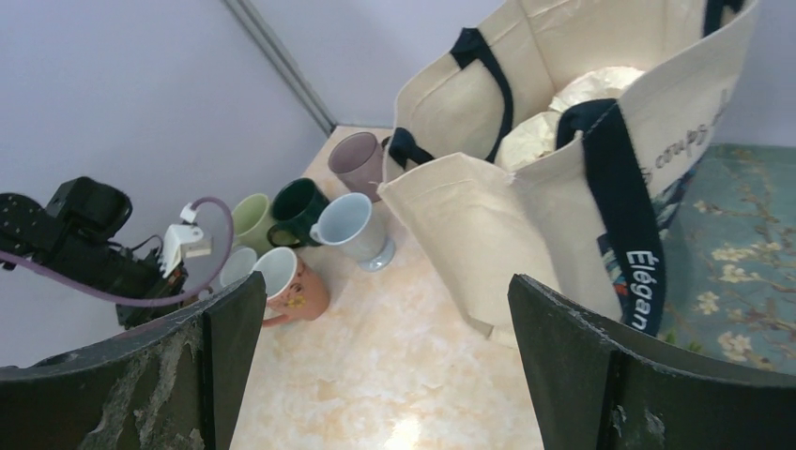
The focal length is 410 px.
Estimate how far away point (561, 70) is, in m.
0.481
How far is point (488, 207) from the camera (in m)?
0.332
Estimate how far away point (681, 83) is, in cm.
28.2
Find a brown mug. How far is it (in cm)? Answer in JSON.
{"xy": [297, 294], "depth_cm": 54.1}
